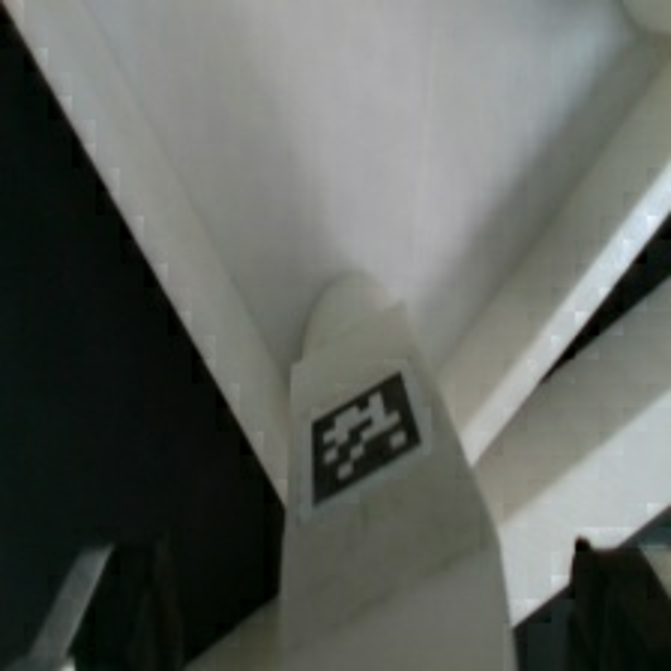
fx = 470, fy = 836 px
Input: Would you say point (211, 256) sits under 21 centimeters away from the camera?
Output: yes
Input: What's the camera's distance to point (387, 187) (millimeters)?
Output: 144 millimeters.
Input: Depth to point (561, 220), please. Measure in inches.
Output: Point (561, 220) sits about 5.8 inches away.
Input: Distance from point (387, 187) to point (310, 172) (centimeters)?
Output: Just about 2.4 centimeters.
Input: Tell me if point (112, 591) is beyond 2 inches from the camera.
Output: yes
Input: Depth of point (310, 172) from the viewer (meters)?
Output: Estimated at 0.141 meters.
